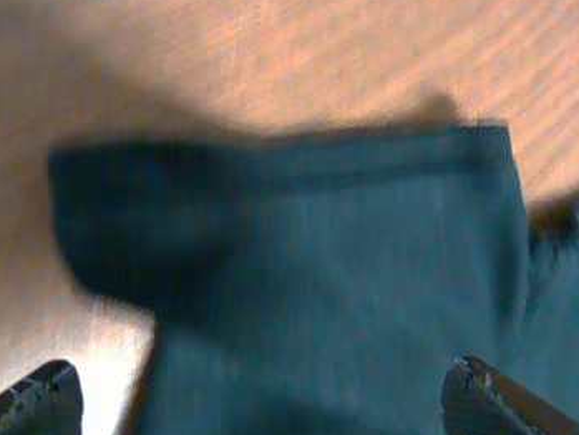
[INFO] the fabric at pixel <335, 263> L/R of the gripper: Right
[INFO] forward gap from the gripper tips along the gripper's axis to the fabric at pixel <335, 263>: 70 millimetres
